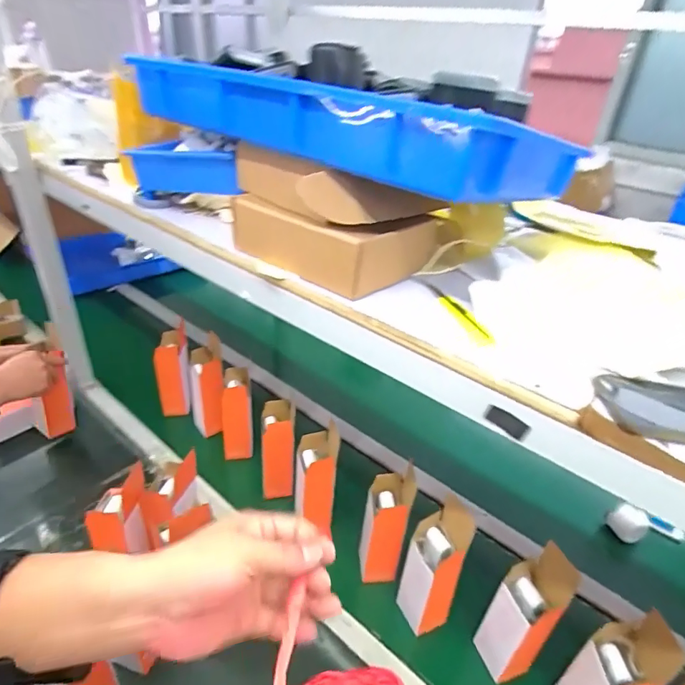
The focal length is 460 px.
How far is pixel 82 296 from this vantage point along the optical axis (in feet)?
5.30

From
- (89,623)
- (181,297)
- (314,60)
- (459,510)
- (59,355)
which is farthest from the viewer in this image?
(181,297)

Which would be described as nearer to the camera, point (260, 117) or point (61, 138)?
point (260, 117)

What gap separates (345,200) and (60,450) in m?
0.88

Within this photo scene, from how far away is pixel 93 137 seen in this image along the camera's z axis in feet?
3.34

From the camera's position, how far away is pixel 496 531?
34.83 inches

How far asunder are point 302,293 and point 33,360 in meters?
0.61

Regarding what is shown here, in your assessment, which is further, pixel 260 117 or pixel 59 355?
pixel 59 355

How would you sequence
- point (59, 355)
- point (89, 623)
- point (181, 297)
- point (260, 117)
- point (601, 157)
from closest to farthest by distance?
1. point (89, 623)
2. point (260, 117)
3. point (59, 355)
4. point (181, 297)
5. point (601, 157)

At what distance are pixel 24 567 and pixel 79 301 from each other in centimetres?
151.3

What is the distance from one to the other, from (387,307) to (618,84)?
2.20 meters

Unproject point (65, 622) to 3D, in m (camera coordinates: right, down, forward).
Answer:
(-0.175, 0.177, 0.288)

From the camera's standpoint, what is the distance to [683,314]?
1.441 feet

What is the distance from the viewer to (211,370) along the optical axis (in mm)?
1029

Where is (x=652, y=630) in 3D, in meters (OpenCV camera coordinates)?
(0.375, 0.348, 0.551)

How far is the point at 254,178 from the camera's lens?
60.6 cm

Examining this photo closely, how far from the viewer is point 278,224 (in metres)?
0.56

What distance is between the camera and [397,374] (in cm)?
58.5

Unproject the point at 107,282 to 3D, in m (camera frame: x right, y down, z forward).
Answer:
(-0.898, -0.228, 1.737)

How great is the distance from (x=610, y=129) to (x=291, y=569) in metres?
2.58

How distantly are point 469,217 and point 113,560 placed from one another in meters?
0.55

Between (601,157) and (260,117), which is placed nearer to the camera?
(260,117)

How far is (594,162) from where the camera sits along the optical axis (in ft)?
7.20
